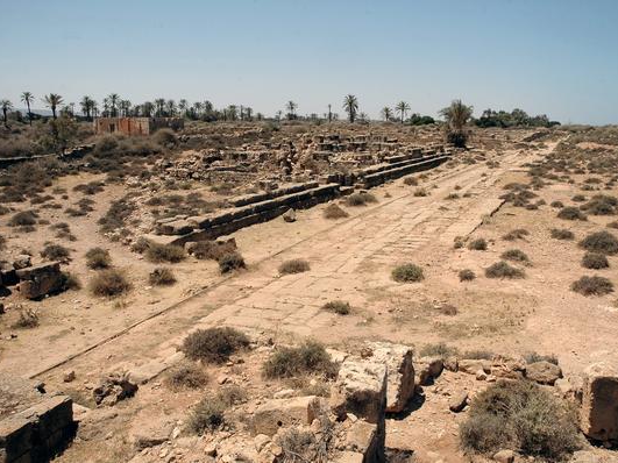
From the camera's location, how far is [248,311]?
936 centimetres

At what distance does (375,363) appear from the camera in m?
5.43

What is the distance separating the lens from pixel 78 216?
19006 millimetres

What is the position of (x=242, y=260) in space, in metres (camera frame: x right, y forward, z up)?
(-1.58, 12.11, -0.68)

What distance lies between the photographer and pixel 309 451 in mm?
4135

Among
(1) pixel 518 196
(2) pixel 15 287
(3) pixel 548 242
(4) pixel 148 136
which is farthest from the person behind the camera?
(4) pixel 148 136

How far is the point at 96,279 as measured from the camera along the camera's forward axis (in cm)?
1059

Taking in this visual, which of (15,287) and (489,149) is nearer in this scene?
(15,287)

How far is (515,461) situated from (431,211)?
15243 millimetres

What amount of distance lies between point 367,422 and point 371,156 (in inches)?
1245

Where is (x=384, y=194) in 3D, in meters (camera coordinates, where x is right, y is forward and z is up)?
(3.62, 24.05, 1.75)

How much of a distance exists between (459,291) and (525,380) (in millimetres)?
4122

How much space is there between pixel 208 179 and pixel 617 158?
31.1 m

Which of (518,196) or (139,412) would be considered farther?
(518,196)

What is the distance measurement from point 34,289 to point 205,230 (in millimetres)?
5355

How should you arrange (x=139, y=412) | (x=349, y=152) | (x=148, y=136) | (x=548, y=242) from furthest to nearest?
(x=148, y=136)
(x=349, y=152)
(x=548, y=242)
(x=139, y=412)

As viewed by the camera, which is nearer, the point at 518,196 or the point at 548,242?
the point at 548,242

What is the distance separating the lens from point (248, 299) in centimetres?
998

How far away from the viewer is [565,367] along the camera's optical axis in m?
6.78

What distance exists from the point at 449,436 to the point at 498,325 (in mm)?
3502

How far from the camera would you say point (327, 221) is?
18.0 metres

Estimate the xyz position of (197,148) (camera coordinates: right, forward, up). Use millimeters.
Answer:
(-9638, 43923, 7191)

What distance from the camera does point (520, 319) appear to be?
28.2ft
